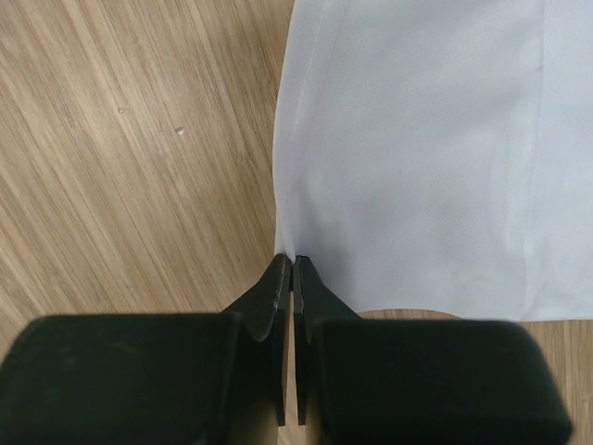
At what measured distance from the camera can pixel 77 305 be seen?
0.145 m

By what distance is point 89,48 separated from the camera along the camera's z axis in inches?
4.60

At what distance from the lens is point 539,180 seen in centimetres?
15.5

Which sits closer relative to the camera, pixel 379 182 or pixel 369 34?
pixel 369 34

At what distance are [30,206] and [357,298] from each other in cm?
13.4

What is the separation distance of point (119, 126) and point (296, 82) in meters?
0.064

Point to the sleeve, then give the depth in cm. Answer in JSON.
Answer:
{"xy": [293, 250], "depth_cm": 14.8}

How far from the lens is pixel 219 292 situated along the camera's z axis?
6.01 inches

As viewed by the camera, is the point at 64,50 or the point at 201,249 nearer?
the point at 64,50

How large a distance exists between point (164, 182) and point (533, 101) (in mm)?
146

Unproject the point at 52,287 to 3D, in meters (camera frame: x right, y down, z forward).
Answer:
(-0.097, 0.026, 0.141)

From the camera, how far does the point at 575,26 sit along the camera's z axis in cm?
13.3

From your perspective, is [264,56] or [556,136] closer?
[264,56]

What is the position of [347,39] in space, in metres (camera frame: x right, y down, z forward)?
(0.017, -0.063, 0.125)

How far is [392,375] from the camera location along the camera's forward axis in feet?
0.103

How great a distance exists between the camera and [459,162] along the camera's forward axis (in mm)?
147

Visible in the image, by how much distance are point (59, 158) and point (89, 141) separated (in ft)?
0.041

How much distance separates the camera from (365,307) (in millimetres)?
166
